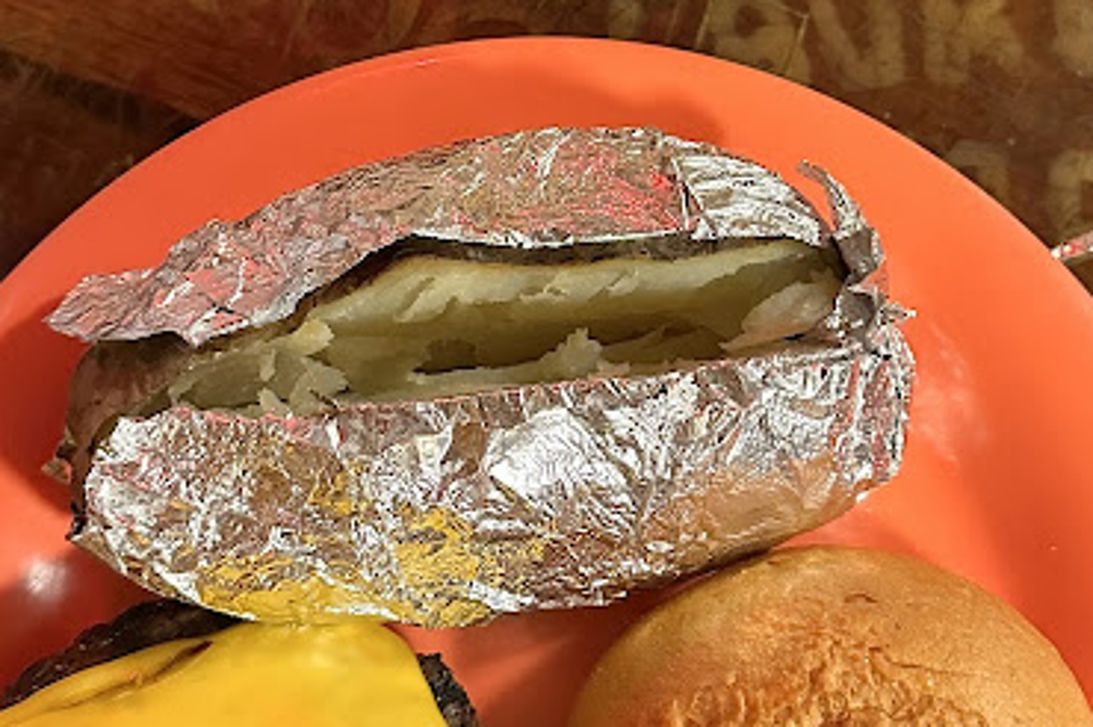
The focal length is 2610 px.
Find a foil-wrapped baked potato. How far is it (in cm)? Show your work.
Pixel: (482, 379)
Edges: (63, 444), (902, 314)
Span in the image = √((902 − 63)² + (444 − 314)²) = 849 px
True span ≈ 15.9 cm
Distance from the camera = focal length × true span / span in the image = 2610 × 15.9 / 849 = 48.9 cm
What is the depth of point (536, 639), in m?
0.529
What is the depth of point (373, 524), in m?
0.482
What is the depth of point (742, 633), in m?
0.496
